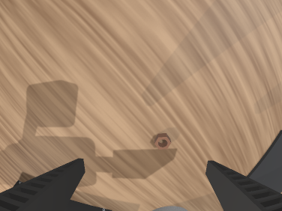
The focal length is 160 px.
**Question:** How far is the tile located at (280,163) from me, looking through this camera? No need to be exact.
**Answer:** approximately 140 millimetres

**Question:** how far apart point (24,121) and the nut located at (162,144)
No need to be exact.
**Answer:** approximately 149 millimetres

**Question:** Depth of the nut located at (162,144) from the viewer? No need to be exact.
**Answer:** approximately 140 millimetres

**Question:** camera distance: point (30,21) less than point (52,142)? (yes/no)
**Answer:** yes

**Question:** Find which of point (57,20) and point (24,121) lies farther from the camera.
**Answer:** point (24,121)

